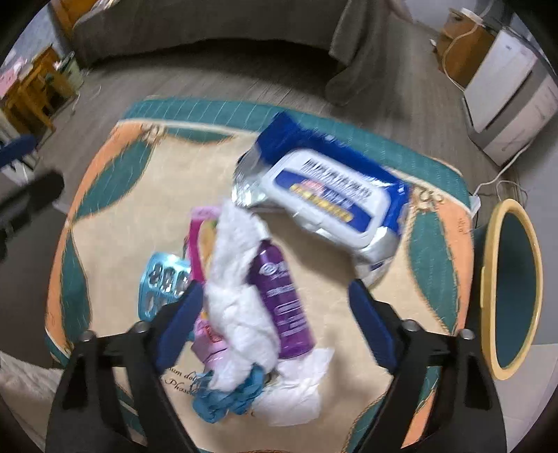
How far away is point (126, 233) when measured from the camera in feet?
0.61

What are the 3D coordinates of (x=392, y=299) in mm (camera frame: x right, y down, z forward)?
(105, 64, 166)

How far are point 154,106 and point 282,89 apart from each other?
1.527ft

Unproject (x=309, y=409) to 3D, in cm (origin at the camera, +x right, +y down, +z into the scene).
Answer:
(2.8, 15.5, 13.3)

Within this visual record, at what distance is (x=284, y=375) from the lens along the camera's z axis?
0.13m

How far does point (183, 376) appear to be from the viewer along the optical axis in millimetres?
147

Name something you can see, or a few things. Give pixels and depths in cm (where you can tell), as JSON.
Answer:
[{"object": "patterned rug", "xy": [104, 195], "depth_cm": 19.8}, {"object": "pink wrapper", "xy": [196, 244], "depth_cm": 14.8}, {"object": "purple tube-shaped wrapper", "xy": [283, 303], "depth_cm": 14.1}, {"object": "bin", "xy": [488, 279]}, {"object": "light blue blister pack", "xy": [160, 282], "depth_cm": 16.4}]

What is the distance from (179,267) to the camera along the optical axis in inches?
6.75

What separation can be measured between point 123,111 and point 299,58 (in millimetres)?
702

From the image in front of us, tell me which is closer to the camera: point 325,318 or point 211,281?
point 211,281

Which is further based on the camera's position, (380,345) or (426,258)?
(426,258)

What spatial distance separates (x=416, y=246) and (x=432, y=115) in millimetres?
756

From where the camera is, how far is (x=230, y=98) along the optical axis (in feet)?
1.81

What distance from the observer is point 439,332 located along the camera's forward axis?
147 millimetres

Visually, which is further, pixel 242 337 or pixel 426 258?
pixel 426 258

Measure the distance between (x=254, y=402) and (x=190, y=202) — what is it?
189 mm

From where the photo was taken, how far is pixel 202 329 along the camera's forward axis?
0.13 meters

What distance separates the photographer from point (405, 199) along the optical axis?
158mm
